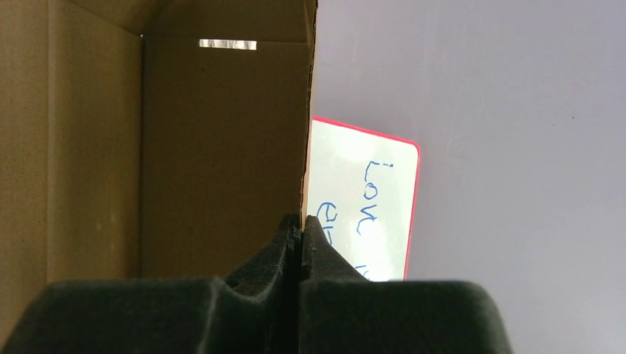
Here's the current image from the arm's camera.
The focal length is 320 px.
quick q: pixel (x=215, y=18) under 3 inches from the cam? no
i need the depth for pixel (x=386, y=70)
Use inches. approximately 23 inches
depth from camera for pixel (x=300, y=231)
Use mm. approximately 117 millimeters
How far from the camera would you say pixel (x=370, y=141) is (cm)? approximately 50 centimeters
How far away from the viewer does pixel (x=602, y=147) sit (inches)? approximately 22 inches
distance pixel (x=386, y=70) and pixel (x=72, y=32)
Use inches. approximately 21 inches
